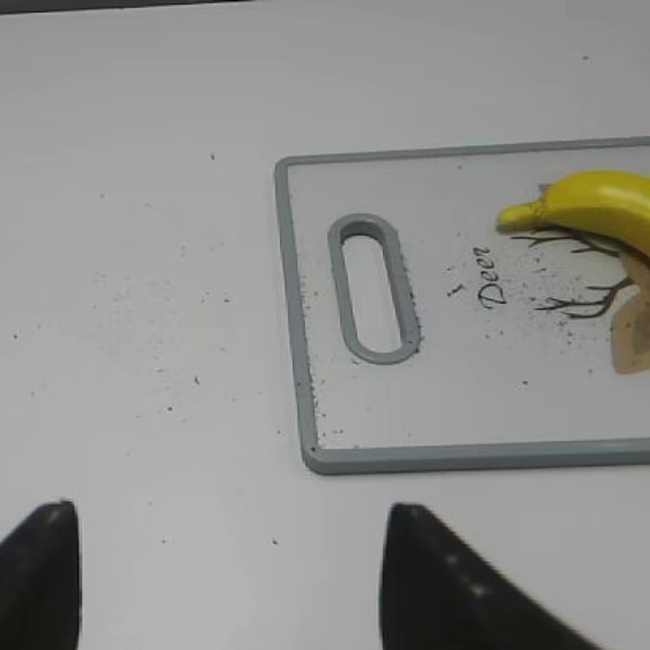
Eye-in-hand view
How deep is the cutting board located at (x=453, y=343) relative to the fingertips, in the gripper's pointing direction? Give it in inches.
roughly 11.0 inches
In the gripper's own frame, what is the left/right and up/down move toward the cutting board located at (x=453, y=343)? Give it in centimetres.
right: 11.9 centimetres / down: 6.2 centimetres
